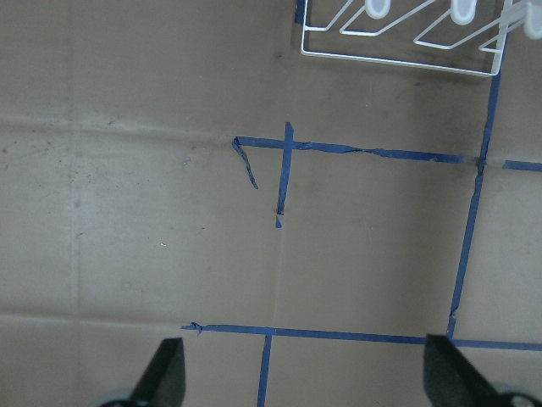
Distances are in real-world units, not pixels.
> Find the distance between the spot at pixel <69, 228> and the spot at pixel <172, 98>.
Approx. 20.0 cm
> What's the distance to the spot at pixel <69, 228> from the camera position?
Approx. 47.5 cm
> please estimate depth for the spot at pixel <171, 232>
Approx. 48.0 cm
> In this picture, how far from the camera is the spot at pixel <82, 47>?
Approx. 43.7 cm
